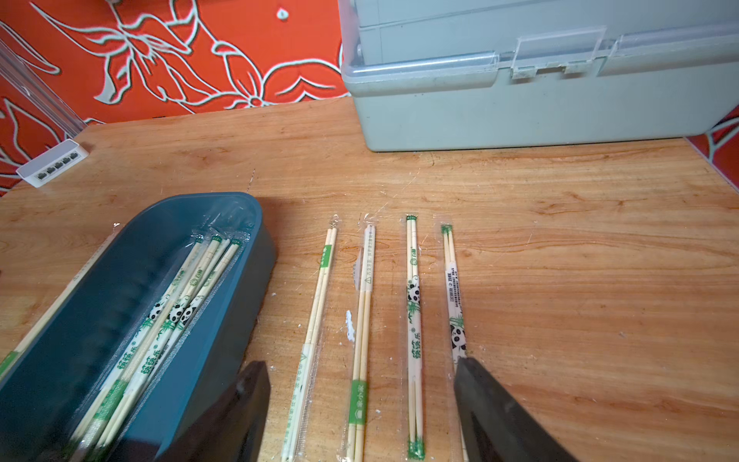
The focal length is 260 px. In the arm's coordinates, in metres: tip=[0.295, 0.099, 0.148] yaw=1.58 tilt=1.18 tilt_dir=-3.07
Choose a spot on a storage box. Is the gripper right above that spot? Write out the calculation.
Storage box: pixel (473, 72)
Going straight down, the gripper lands at: (391, 420)
Offset right in the picture ≈ 0.110 m
Offset up in the picture ≈ 0.258 m
Picture right, in the arm's axes = (cos(yaw), sin(yaw)) = (cos(1.58), sin(1.58)) = (-0.009, 1.000)
Picture up, in the arm's axes = (-sin(yaw), cos(yaw)) = (-1.000, -0.009)
Move = offset right × picture right + offset up × picture up = 0.110 × (-0.009, 1.000) + 0.258 × (-1.000, -0.009) = (-0.259, 0.108) m
New position = tip + move = (0.295, 0.099) + (-0.259, 0.108) = (0.036, 0.207) m
Distance to move = √((-0.259)² + 0.108²) = 0.281 m
Lined up (within 0.02 m)? 0.281 ≥ 0.02, so no
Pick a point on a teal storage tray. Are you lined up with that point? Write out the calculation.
Teal storage tray: pixel (62, 345)
Going straight down, the gripper lands at: (391, 420)
Offset right in the picture ≈ -0.282 m
Offset up in the picture ≈ 0.048 m
Picture right, in the arm's axes = (cos(yaw), sin(yaw)) = (cos(1.58), sin(1.58)) = (-0.009, 1.000)
Picture up, in the arm's axes = (-sin(yaw), cos(yaw)) = (-1.000, -0.009)
Move = offset right × picture right + offset up × picture up = -0.282 × (-0.009, 1.000) + 0.048 × (-1.000, -0.009) = (-0.045, -0.282) m
New position = tip + move = (0.295, 0.099) + (-0.045, -0.282) = (0.250, -0.183) m
Distance to move = √((-0.045)² + (-0.282)²) = 0.286 m
Lined up (within 0.02 m)? 0.286 ≥ 0.02, so no
